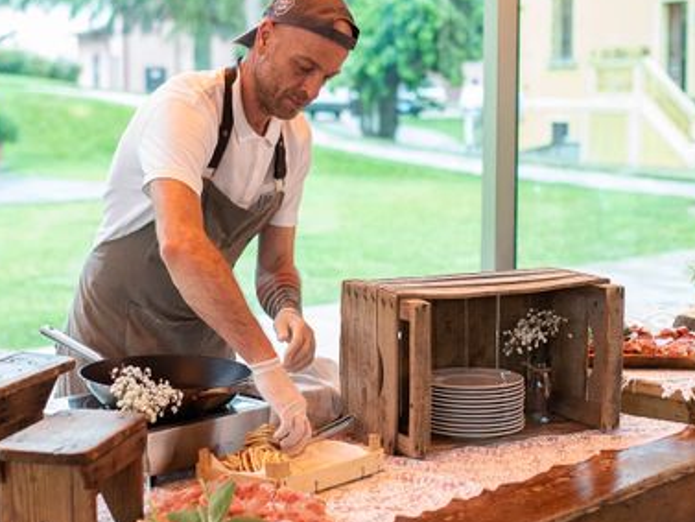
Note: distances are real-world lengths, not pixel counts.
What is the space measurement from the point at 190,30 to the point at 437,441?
2321 millimetres

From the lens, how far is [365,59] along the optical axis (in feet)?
17.9

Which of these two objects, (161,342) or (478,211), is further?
(478,211)

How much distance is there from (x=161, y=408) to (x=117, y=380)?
0.29ft

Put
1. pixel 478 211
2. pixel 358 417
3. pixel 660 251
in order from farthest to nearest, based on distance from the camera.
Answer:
pixel 660 251 > pixel 478 211 > pixel 358 417

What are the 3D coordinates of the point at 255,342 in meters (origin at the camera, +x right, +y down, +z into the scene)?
(-0.17, 0.15, 2.51)

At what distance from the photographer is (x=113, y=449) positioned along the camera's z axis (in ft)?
6.55

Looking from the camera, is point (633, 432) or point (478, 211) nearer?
point (633, 432)

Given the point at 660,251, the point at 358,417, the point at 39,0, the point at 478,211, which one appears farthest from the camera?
the point at 660,251

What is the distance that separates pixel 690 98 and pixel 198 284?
12.1 feet

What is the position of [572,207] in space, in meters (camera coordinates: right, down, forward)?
(0.85, -0.20, 5.13)

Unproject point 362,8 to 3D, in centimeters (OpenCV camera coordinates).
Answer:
(6, -101, 548)

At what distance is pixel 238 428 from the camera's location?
2.46m

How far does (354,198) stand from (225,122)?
233 cm

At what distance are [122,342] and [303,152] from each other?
0.62 m

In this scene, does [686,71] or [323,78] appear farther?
[686,71]

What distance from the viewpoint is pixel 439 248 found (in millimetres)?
5217

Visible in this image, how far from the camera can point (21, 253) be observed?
389 cm

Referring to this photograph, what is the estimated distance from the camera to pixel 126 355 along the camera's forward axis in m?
3.19

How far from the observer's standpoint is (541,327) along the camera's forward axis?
2.97 meters

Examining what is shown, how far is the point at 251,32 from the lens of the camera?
281 centimetres

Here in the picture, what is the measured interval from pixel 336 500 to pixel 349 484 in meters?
0.11

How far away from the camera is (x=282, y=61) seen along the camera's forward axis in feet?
8.86
